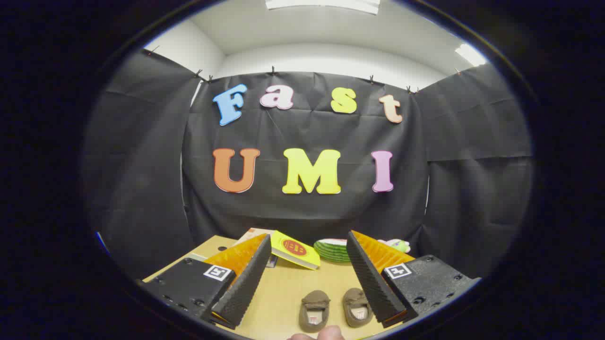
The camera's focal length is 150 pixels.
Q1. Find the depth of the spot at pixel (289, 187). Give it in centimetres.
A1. 87.2 centimetres

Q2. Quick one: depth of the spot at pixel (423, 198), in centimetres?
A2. 85.4 centimetres

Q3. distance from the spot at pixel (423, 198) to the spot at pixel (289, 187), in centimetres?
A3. 95.8 centimetres

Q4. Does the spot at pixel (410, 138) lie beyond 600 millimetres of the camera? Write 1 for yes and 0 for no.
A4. 1

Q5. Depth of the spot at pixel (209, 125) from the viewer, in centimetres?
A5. 86.8 centimetres

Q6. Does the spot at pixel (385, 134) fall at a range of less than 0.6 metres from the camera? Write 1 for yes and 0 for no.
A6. 0

